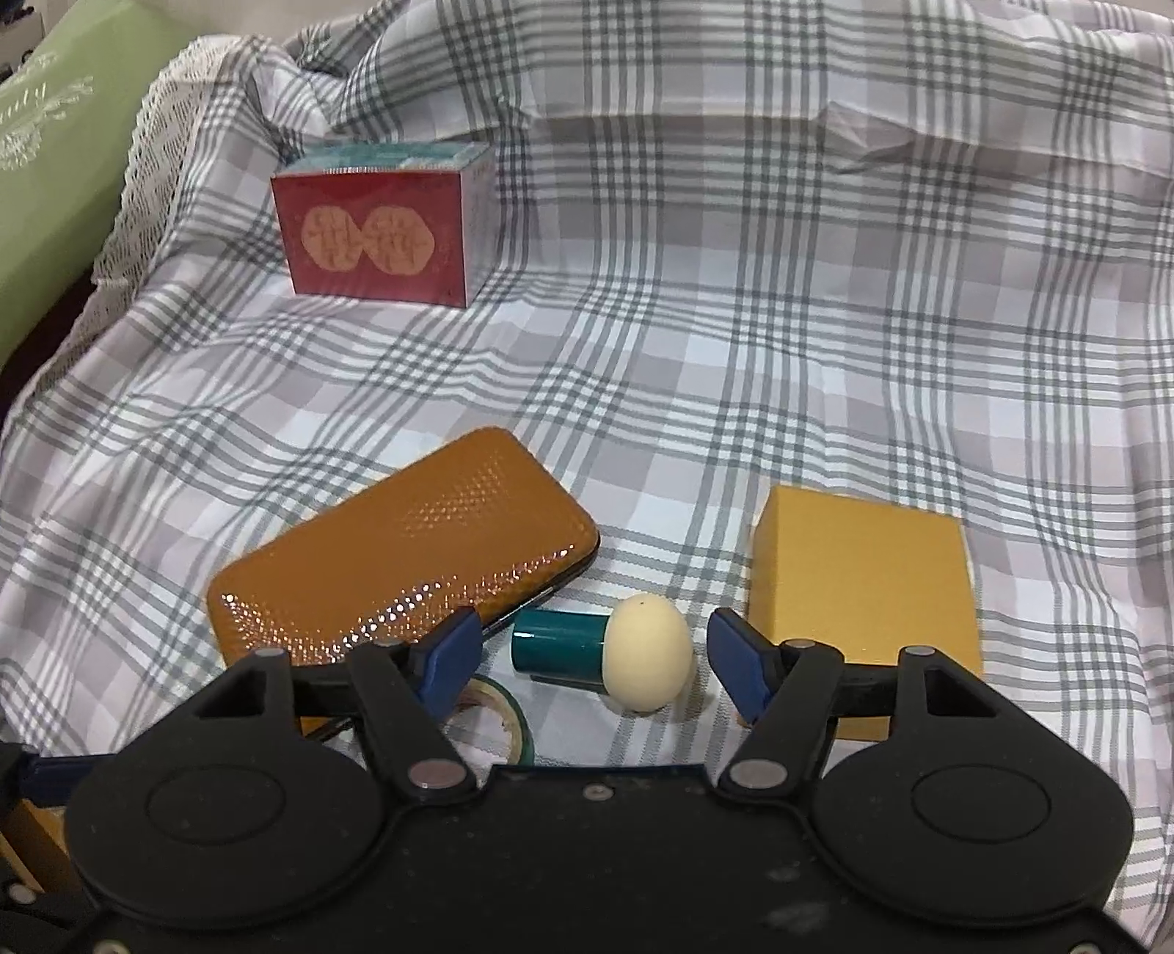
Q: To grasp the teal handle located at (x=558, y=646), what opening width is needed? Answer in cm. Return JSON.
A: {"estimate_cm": 3.0}
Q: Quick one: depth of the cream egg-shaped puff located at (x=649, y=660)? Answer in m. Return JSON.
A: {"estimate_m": 0.161}
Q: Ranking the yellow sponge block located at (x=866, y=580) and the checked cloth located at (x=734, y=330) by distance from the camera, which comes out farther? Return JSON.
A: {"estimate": "checked cloth"}
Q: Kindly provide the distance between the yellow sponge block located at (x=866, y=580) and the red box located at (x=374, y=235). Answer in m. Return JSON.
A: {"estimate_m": 0.318}
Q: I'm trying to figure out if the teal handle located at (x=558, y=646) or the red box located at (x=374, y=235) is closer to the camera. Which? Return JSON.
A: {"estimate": "teal handle"}
